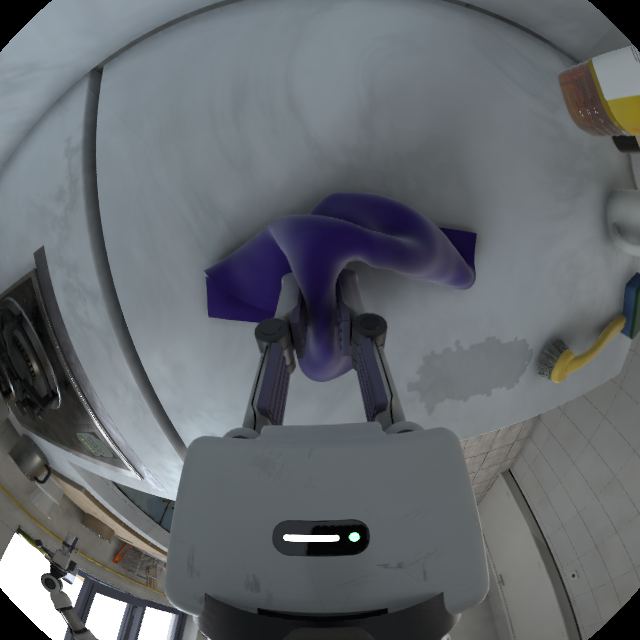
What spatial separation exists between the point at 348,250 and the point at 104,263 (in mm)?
253

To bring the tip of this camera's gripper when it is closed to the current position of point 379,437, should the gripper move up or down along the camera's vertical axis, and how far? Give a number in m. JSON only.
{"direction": "down", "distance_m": 0.037}

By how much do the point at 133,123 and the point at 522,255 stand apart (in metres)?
0.37

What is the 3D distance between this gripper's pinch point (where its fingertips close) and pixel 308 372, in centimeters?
4.2

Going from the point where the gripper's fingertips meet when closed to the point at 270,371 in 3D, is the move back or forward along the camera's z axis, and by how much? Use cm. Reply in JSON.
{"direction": "back", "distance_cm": 4.9}

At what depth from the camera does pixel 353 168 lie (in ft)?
0.51

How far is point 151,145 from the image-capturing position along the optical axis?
0.14m

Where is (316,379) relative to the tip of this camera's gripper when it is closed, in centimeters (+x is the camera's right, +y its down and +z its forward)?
(-0.3, 4.5, 1.5)

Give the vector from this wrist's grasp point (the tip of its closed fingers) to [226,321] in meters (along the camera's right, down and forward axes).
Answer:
(-0.079, 0.010, 0.066)

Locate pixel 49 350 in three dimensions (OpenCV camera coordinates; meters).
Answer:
(-0.388, 0.044, 0.208)

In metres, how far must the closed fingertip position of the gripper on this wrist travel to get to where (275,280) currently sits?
0.03

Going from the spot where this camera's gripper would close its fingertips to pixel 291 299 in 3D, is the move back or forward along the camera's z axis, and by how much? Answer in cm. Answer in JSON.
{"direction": "back", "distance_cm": 1.8}

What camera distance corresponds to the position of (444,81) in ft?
0.39

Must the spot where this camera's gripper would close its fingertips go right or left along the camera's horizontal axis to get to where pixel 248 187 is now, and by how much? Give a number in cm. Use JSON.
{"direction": "left", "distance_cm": 5.3}

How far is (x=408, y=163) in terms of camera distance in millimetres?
152

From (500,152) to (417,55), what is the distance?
10.7 centimetres

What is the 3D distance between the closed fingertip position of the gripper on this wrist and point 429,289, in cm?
10.4

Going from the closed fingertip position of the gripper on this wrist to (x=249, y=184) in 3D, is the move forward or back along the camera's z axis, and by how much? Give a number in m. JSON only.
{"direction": "forward", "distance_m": 0.024}

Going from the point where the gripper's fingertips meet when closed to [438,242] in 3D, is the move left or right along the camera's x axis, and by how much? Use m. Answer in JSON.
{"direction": "right", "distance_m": 0.064}

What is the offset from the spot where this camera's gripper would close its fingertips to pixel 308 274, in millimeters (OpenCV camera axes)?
(-5, -10, -34)
